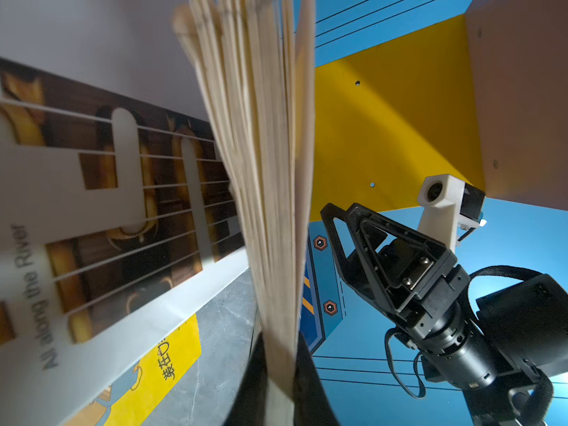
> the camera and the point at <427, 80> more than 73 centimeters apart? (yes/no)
no
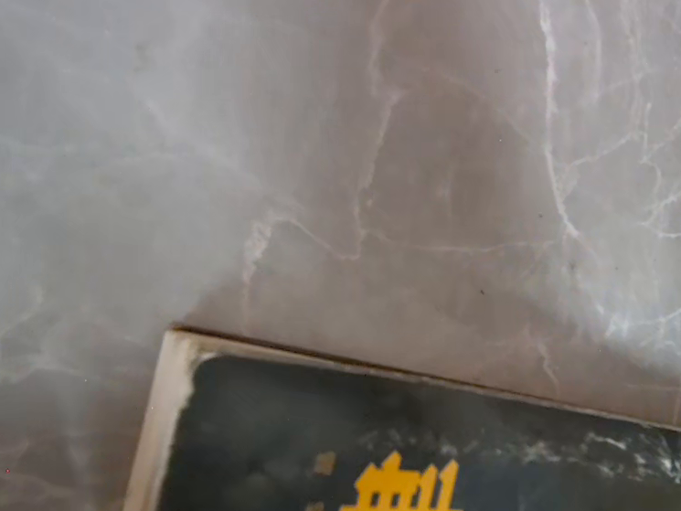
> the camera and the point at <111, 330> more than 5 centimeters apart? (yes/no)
yes
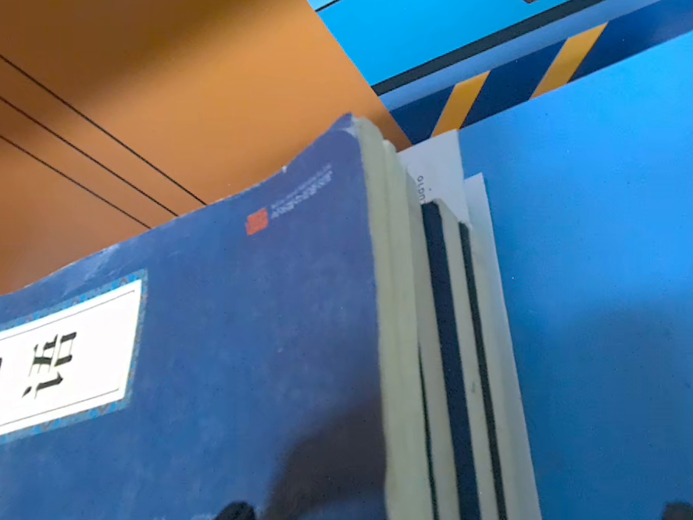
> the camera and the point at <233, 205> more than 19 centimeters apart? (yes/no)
no
